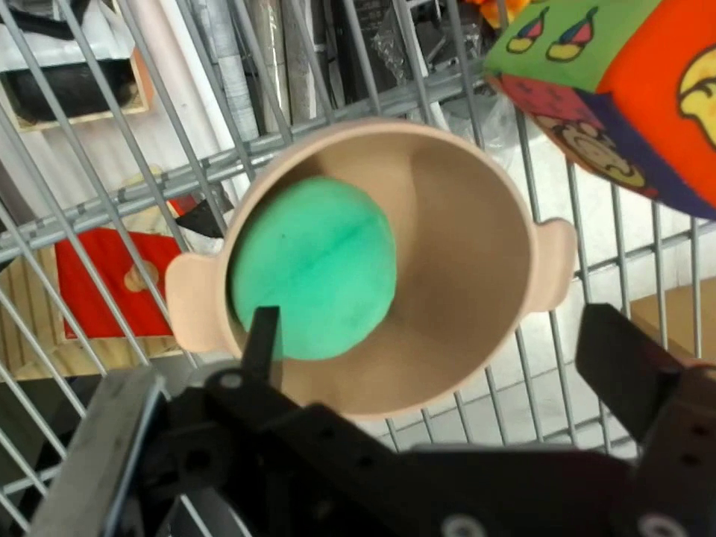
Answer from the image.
I need to know which of the small bowl near x=455, y=260 and the spot at pixel x=626, y=382 is farther from the camera.

The small bowl near x=455, y=260

I need to know which of the spot at pixel x=154, y=140 and the green toy near x=315, y=269 is farther from the camera.

The spot at pixel x=154, y=140

I need to know which of the spot at pixel x=435, y=141 and the spot at pixel x=121, y=66 is farther from the camera.

The spot at pixel x=121, y=66

I need to know which of the spot at pixel x=703, y=424 and the spot at pixel x=337, y=230 is farther from the camera.

The spot at pixel x=337, y=230

Is it more than 27 centimeters from the camera to the spot at pixel x=667, y=60? Yes or no?

No

Can you estimate how far the green toy near x=315, y=269 is from the small bowl near x=455, y=260 in cm? Roughly is fine.

8 centimeters

